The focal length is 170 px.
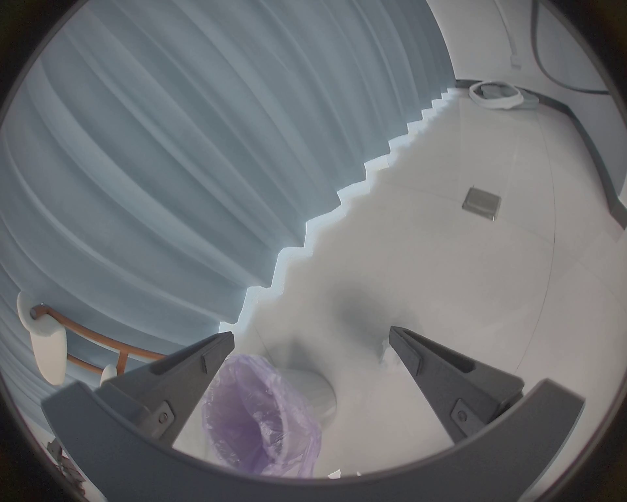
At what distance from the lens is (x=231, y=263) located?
1.683 feet

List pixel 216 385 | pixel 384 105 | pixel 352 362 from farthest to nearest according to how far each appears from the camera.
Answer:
pixel 384 105
pixel 352 362
pixel 216 385

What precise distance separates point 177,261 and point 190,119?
399 millimetres

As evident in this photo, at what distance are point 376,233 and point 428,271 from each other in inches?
8.13

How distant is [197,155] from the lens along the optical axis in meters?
0.354

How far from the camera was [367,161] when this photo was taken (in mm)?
721

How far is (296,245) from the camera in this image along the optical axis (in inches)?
26.44

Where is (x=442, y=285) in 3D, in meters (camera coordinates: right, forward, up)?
(0.322, 0.352, -0.085)

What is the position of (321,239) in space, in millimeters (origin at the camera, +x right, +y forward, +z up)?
(34, 657, 48)

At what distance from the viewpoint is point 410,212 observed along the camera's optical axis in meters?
0.499

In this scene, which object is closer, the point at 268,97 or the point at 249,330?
the point at 268,97

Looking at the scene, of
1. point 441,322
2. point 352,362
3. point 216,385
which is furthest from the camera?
point 352,362

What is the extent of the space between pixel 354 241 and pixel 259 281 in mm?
369

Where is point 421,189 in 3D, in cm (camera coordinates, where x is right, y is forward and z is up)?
(38.6, 51.4, 22.1)

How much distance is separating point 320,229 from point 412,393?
0.610 metres

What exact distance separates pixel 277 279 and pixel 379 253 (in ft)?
1.313

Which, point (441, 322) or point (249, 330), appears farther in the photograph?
point (249, 330)

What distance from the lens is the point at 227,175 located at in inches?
16.25

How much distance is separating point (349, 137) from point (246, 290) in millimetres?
713

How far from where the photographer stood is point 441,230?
416mm

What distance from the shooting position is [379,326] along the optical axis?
0.391 m

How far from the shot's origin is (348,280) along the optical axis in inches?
20.00
